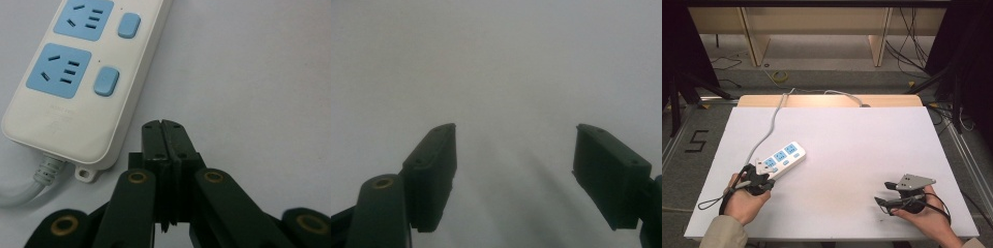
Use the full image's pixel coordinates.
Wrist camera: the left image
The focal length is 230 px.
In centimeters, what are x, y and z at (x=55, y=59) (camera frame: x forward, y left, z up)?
(14.4, 7.1, 4.2)

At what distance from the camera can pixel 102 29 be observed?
14.9 cm

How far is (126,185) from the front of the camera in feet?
0.23

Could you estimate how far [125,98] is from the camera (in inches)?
5.32

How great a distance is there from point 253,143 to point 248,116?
0.73 inches

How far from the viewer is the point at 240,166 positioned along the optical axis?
15.3cm

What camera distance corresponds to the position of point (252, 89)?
0.17 m

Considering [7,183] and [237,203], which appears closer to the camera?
[237,203]

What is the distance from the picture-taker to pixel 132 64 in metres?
0.14

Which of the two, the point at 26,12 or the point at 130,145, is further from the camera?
the point at 26,12

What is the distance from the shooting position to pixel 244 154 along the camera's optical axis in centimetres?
15.5

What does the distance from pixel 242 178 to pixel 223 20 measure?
0.12 meters

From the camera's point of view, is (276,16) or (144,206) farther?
(276,16)

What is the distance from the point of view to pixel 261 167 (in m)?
0.15

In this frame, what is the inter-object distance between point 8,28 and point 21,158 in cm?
11.7

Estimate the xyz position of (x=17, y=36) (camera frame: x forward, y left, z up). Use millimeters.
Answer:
(183, 125, 74)

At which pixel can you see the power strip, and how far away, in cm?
(81, 75), 13.8 cm
